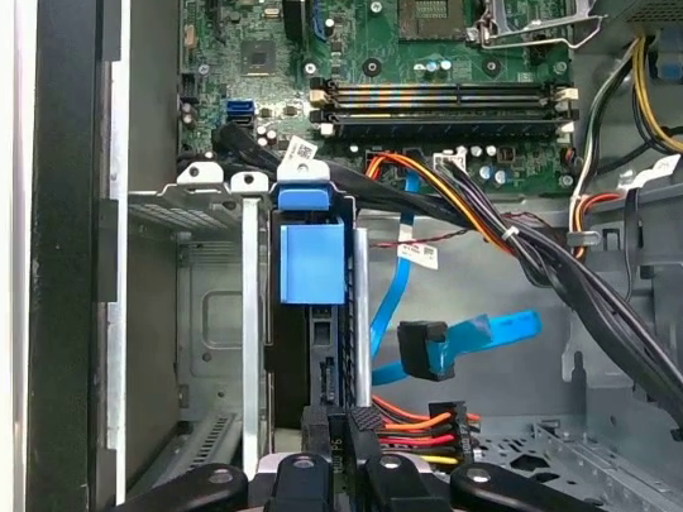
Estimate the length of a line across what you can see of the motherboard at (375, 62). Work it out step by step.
Real span ≈ 24.3 cm
Edge pixels: (181, 62), (569, 62)
Apparent span = 569 − 181 = 388 px
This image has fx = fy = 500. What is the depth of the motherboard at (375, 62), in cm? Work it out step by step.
Distance from the camera = focal length × real span / apparent span = 500 × 24.3 / 388 = 31.3 cm
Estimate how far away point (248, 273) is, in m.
0.17
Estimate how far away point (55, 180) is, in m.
0.15
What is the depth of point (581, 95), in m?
0.32
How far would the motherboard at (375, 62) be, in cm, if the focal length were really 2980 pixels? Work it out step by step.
Distance from the camera = focal length × real span / apparent span = 2980 × 24.3 / 388 = 186.6 cm
